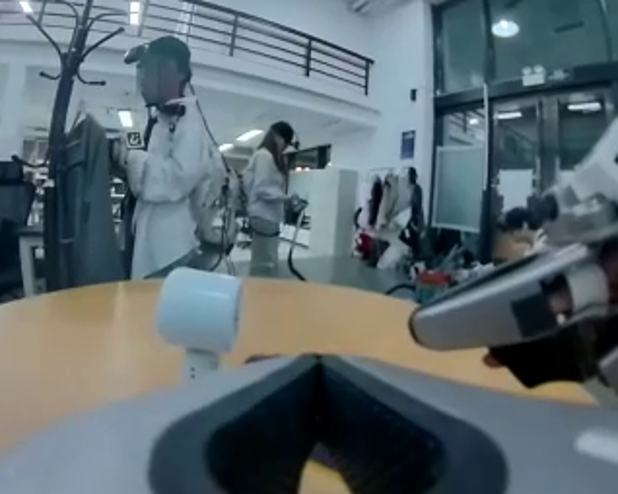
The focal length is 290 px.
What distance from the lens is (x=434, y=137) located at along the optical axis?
155.59 inches

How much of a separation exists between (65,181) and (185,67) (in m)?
0.611

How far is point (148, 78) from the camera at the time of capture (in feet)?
2.903

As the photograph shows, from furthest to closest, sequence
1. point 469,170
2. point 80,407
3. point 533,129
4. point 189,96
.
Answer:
point 469,170 → point 533,129 → point 189,96 → point 80,407

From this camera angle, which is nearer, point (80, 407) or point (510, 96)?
point (80, 407)

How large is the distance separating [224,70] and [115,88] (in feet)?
5.108

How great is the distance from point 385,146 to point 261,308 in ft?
14.439

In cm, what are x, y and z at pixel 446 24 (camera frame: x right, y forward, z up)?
(214.3, 348.3, 335.6)

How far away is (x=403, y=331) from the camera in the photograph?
1.685 feet

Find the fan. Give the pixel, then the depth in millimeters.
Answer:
[199, 310], 190 millimeters

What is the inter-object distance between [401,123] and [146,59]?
13.127 ft

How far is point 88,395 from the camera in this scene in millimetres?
271

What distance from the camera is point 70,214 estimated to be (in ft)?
2.456

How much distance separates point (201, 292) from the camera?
19.5 centimetres

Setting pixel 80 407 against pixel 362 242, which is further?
pixel 362 242

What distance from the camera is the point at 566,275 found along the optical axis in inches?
4.32

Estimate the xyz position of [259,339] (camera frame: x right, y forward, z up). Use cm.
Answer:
(-8.0, 46.9, -15.2)

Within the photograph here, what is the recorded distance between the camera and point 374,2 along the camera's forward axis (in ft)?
12.356
